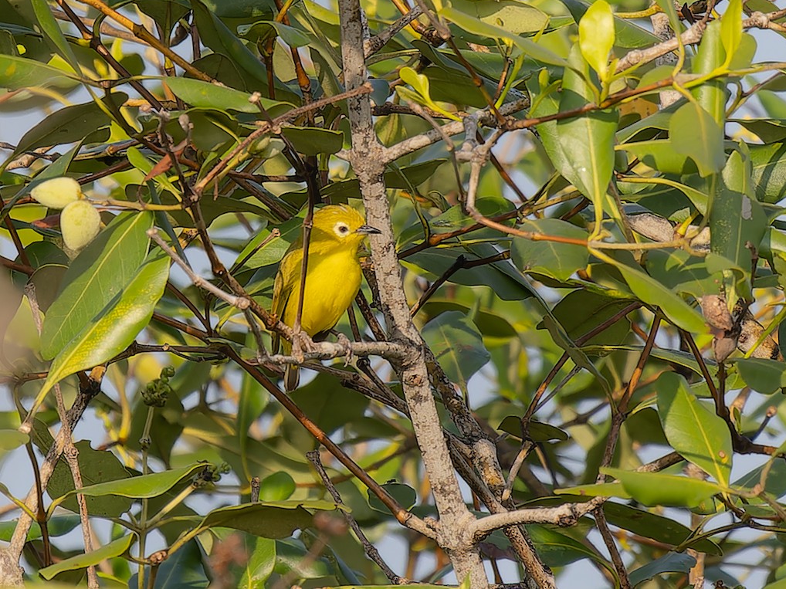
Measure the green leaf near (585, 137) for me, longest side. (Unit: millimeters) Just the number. 84
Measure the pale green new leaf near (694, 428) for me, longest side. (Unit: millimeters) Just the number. 63
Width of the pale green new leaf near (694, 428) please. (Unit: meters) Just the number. 0.027
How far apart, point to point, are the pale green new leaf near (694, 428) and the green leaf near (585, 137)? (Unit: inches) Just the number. 6.1
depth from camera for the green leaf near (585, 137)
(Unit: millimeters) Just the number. 745
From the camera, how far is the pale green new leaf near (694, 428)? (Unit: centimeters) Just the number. 74.3
